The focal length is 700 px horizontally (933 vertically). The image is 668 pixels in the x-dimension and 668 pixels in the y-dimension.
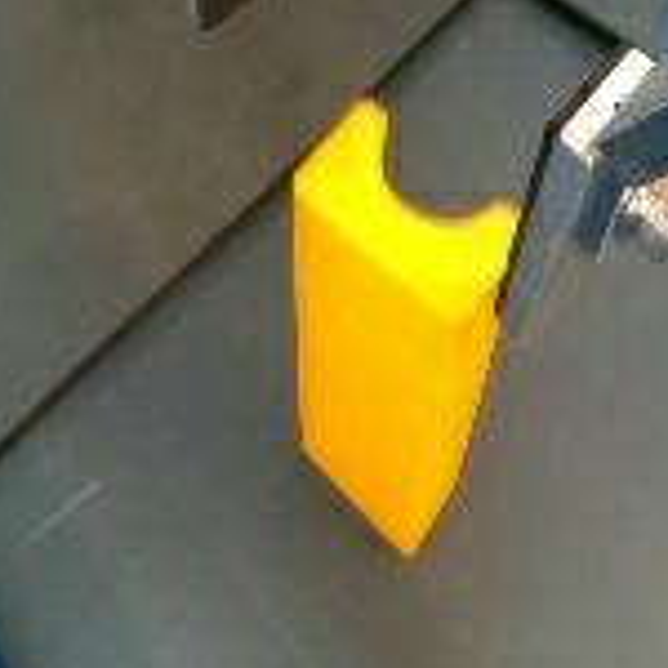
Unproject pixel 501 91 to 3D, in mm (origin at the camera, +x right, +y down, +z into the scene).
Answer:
(77, -85, 320)

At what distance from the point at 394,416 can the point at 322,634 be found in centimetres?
6.6

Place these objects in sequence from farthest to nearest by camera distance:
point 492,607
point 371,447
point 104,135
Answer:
point 104,135 → point 492,607 → point 371,447

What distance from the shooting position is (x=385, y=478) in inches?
8.15

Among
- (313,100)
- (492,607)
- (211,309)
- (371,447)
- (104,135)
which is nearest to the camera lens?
(371,447)

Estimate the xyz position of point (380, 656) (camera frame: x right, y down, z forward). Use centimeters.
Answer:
(1.4, 7.3, 21.6)

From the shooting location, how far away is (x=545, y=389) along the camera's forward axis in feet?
0.837

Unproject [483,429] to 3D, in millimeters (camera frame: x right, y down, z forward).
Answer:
(52, 25, 248)

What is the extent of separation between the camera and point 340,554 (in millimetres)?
229

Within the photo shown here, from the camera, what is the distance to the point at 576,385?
10.07 inches

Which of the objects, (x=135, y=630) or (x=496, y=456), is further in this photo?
(x=496, y=456)

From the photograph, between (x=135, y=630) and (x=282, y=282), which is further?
(x=282, y=282)

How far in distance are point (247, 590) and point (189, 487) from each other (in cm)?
3.3

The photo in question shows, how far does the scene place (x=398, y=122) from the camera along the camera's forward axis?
1.017ft

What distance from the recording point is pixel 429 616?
0.221m

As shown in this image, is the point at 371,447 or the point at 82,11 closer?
the point at 371,447

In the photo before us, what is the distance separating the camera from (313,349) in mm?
196

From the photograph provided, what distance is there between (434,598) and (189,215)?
0.135 m

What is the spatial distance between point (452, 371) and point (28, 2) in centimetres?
17.2

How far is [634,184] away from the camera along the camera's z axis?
100 millimetres

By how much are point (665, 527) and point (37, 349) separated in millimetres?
215

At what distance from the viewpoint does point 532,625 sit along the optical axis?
22.0 centimetres

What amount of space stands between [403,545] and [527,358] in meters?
0.075
